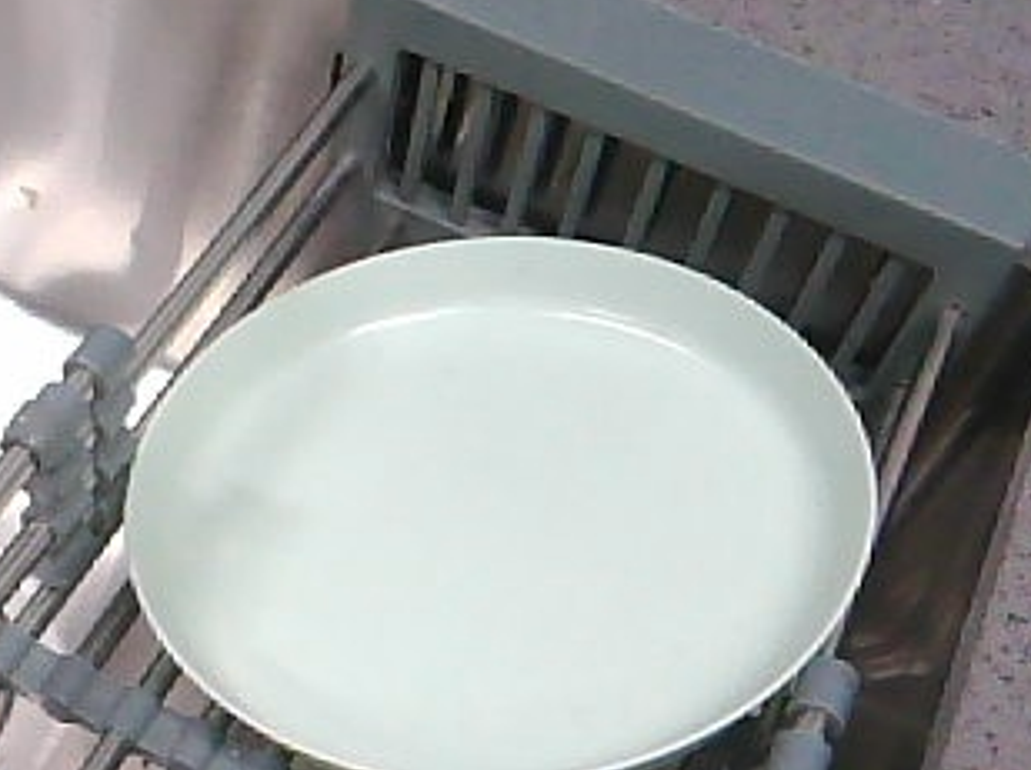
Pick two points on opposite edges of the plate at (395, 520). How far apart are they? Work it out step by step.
True span ~ 17.7 cm
Endpoints: (128, 520), (872, 520)
Apparent span = 872 - 128 = 744 px
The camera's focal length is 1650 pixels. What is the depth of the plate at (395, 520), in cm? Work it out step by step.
Distance = focal length * true span / apparent span = 1650 * 17.7 / 744 = 39.3 cm
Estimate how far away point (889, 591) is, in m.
0.387
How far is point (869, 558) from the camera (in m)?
0.375
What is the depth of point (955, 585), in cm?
37.1
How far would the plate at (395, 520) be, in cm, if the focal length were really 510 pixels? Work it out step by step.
Distance = focal length * true span / apparent span = 510 * 17.7 / 744 = 12.1 cm
